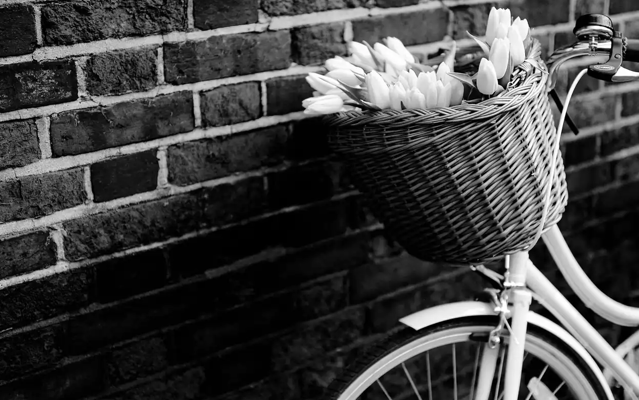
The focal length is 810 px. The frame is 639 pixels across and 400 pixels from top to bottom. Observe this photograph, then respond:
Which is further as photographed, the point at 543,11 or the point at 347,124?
the point at 543,11

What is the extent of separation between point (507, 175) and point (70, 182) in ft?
2.76

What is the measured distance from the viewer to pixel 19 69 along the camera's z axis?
4.98ft

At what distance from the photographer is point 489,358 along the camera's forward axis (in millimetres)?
1671

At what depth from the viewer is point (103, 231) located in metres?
1.68

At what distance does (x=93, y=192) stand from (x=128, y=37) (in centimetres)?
31

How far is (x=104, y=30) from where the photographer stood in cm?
159

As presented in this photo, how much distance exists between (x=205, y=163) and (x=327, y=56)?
39cm

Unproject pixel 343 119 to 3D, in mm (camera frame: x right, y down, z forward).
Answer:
(41, -137, 1389)

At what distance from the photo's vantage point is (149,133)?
169 cm

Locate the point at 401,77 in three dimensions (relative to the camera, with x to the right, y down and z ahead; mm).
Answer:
(142, -211, 1411)

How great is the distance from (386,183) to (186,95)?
0.52m

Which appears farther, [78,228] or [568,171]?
[568,171]

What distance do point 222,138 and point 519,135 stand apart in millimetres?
680

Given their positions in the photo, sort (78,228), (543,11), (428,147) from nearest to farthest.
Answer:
(428,147), (78,228), (543,11)

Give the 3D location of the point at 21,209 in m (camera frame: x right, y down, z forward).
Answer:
(-0.57, 0.02, 1.57)

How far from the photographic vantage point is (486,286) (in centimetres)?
231

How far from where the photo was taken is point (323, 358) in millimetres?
2055

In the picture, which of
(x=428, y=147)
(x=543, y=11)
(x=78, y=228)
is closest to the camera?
(x=428, y=147)

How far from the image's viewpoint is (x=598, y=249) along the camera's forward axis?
2.61m

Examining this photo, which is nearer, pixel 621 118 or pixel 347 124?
pixel 347 124

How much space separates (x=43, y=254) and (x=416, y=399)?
1148 mm

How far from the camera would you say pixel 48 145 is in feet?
5.18
